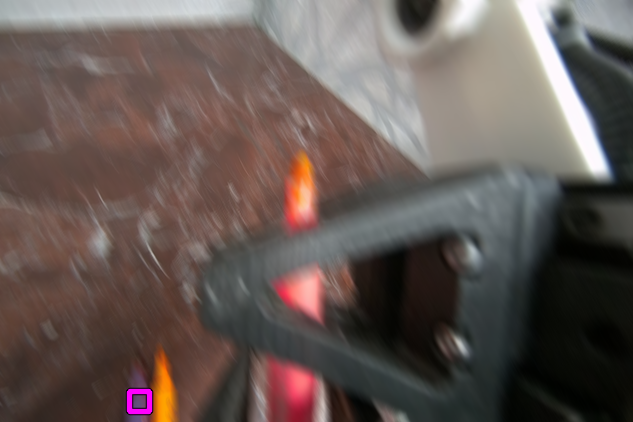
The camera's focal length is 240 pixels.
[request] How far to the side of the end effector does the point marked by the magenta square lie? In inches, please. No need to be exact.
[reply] It's 5 in left.
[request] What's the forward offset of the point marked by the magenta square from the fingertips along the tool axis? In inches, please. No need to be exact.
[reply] 2 in more.
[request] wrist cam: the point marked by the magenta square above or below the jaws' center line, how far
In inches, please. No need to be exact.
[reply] It's 5 in down.
